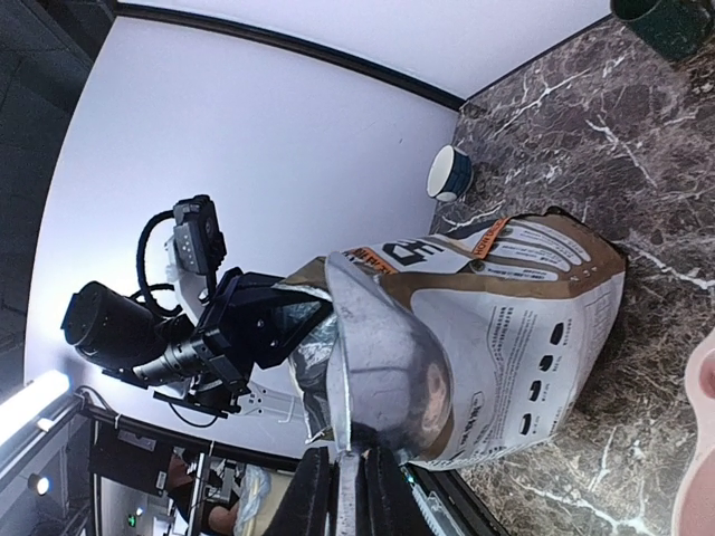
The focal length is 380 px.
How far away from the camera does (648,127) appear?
316mm

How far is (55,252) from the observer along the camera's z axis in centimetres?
74.6

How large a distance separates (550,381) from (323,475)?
23.2cm

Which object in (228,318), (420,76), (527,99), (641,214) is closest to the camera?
(228,318)

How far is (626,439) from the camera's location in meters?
0.266

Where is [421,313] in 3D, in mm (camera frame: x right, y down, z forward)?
(45, 27, 229)

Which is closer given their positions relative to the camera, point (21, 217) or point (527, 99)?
point (527, 99)

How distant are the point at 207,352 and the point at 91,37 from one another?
3.505 meters

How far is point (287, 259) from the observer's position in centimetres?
86.3

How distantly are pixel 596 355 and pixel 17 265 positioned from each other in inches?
147.68

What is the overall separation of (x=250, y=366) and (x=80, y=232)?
750mm

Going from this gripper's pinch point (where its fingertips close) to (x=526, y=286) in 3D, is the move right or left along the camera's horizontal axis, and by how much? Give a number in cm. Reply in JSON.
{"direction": "right", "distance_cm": 12.1}

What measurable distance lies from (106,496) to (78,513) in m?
0.541

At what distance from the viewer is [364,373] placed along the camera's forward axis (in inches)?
3.84

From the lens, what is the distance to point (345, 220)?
0.883 meters

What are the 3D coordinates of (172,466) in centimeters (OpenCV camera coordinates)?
(-56.0, 63.4, 103.1)

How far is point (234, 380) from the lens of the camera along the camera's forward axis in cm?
26.9

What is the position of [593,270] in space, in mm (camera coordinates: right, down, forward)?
(200, 2, 267)

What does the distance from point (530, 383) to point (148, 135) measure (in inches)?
35.05

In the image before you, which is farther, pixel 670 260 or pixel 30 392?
pixel 30 392

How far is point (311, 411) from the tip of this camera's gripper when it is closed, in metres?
0.200

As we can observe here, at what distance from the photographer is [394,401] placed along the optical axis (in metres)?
0.097

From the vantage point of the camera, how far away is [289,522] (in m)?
0.059

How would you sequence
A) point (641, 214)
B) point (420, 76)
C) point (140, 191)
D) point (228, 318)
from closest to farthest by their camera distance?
point (228, 318)
point (641, 214)
point (140, 191)
point (420, 76)

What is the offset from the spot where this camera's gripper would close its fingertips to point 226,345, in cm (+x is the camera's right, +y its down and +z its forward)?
(-8.5, 0.2, 16.3)

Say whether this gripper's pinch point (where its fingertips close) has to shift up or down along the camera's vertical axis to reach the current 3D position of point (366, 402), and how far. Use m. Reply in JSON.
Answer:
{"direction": "up", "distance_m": 0.017}
